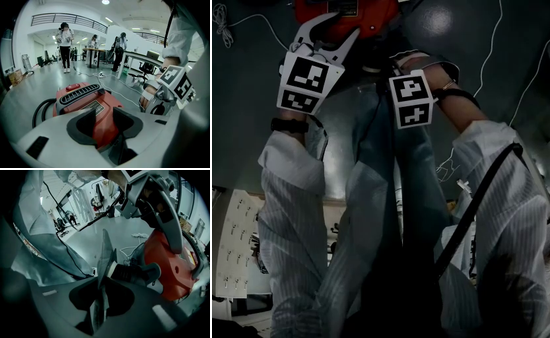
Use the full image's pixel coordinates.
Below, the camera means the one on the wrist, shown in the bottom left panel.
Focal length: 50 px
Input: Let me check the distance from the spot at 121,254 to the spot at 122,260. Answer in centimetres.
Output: approx. 9.2 cm
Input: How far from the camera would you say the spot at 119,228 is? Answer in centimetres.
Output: approx. 101.6 cm
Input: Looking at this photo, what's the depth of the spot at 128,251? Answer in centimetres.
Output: approx. 60.2 cm
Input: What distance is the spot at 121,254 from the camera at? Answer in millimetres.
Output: approx. 604 mm
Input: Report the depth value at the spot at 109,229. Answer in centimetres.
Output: approx. 106.7 cm
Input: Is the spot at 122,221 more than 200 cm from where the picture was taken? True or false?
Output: false
